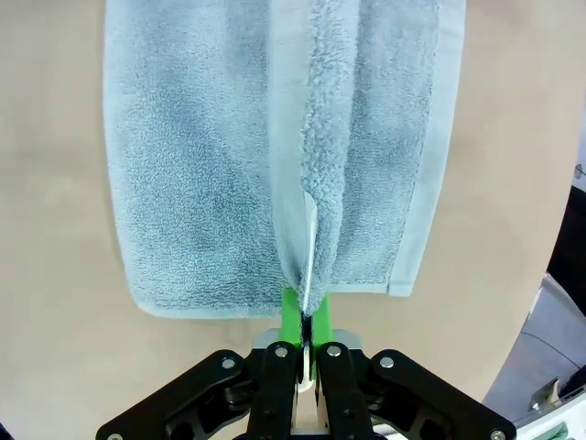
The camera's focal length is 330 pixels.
the blue towel near <202, 156> depth: 5.7 in.
the spot at pixel <258, 98> rearward offset from the spot at pixel <319, 357>: 1.4 in.
the spot at pixel <197, 241> vs the spot at pixel <59, 393> farther: The spot at pixel <59, 393>.
